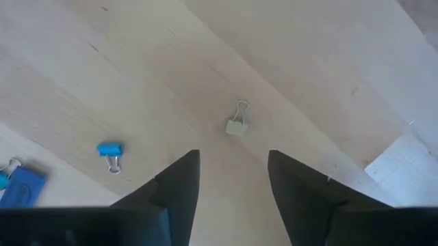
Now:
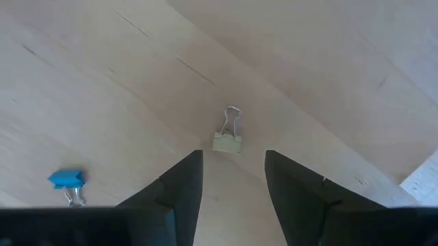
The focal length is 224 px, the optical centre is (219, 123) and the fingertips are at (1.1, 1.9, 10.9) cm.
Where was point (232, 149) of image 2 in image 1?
[240, 133]
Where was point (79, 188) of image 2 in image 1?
[118, 157]
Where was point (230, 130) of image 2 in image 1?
[240, 119]
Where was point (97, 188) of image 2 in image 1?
[132, 158]
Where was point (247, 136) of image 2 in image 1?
[252, 124]
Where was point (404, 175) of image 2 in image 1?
[368, 162]
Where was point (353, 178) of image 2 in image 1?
[329, 162]
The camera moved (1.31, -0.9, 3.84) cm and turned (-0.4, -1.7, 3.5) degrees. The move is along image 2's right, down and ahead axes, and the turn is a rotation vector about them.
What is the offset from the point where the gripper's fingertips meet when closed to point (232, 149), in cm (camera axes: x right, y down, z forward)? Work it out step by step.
Match in image 1: (240, 133)
Lens distortion: small
Without the rotation = (240, 133) rotated by (0.4, 1.7, -3.5) degrees = (247, 130)
Shift in y = 130 − 149 = -19 px
Pixels from centre = 130 − 123 = 7 px
Depth = (focal length × move down − pixels from centre × move ahead) / shift = (224 × (-0.9) − 7 × 3.84) / (-19) = (-201.6 − 26.88) / (-19) = -228.48 / (-19) = 12.0 cm
Right of the camera = (x − centre x) × depth / focal length = (232 − 219) × 12.0 / 224 = 0.7 cm
Down from the camera = (y − centre y) × depth / focal length = (149 − 123) × 12.0 / 224 = 1.4 cm
From the fingertips = (right, down, depth) − fingertips = (0.7, 1.4, 12.0) − (1.1, 1.9, 10.9) = (-0.4, -0.5, 1.1) cm
Between the fingers? maybe
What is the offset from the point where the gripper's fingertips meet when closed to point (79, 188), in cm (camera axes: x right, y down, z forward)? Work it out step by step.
Match in image 1: (118, 157)
Lens distortion: small
Without the rotation = (118, 157) rotated by (0.4, 1.7, -3.5) degrees = (128, 161)
Shift in x = 128 − 79 = 49 px
Pixels from centre = 128 − 219 = -91 px
Depth = (focal length × move right − pixels from centre × move ahead) / shift = (224 × 1.31 − (-91) × 3.84) / 49 = (293.44 − (-349.44)) / 49 = 642.88 / 49 = 13.1 cm
Right of the camera = (x − centre x) × depth / focal length = (79 − 219) × 13.1 / 224 = -8.2 cm
Down from the camera = (y − centre y) × depth / focal length = (188 − 123) × 13.1 / 224 = 3.8 cm
From the fingertips = (right, down, depth) − fingertips = (-8.2, 3.8, 13.1) − (1.1, 1.9, 10.9) = (-9.3, 1.9, 2.2) cm
Between the fingers? no
